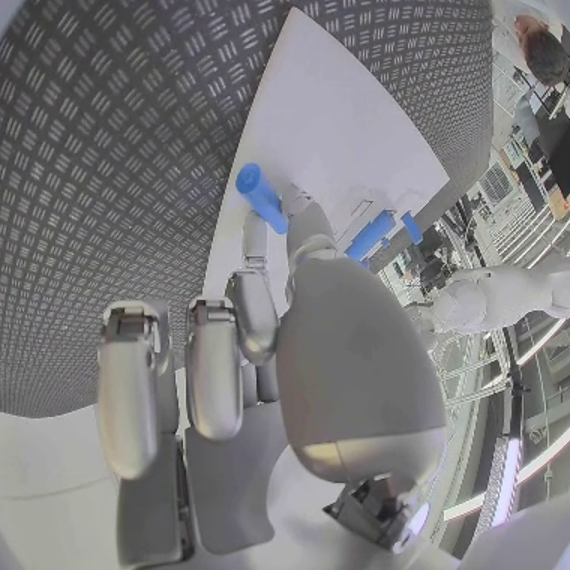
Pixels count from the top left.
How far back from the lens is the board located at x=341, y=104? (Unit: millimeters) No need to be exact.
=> Approximately 92 mm.
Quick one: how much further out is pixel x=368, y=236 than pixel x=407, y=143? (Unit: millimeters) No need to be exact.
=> I'd say 60 mm.
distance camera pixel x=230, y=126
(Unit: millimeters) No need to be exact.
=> Pixel x=230, y=126 sits about 81 mm away.
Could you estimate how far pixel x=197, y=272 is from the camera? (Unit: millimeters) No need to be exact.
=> Maybe 161 mm.
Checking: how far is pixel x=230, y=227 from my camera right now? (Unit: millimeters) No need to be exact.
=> Maybe 134 mm.
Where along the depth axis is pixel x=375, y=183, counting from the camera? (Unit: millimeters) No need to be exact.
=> Close to 171 mm.
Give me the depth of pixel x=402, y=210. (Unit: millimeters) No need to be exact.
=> Maybe 268 mm.
